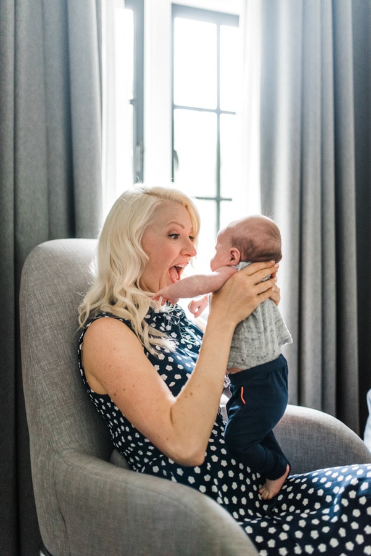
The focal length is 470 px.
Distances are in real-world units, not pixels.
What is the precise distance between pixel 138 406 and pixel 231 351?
28 cm

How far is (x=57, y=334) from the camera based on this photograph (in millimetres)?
1209

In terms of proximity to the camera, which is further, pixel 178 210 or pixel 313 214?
pixel 313 214

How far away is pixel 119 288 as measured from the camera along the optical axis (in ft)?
3.95

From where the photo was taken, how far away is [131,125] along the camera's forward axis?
2143 mm

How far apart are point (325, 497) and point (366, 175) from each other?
163 centimetres

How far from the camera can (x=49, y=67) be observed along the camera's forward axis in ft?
5.62

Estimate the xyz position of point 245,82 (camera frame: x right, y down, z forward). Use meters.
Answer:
(0.26, -0.86, 2.06)

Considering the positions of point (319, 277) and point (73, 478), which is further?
point (319, 277)

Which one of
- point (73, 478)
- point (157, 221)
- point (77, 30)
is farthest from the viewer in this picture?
point (77, 30)

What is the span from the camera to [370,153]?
223 cm

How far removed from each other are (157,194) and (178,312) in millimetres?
346

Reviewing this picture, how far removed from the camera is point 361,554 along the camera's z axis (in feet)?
3.04

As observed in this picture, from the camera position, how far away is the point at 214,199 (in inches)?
92.1

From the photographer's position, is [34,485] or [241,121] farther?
[241,121]

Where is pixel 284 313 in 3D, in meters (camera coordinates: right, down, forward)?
(0.43, 0.15, 2.03)

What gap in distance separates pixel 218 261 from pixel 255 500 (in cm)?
59

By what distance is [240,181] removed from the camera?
7.12 feet

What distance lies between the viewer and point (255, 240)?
3.74ft

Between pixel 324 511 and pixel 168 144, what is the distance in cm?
170

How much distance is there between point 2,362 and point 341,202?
156 centimetres

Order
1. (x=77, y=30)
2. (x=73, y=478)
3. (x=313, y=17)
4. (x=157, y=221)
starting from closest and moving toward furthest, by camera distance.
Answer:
(x=73, y=478)
(x=157, y=221)
(x=77, y=30)
(x=313, y=17)

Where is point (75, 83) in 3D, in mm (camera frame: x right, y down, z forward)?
(-401, -705, 1704)
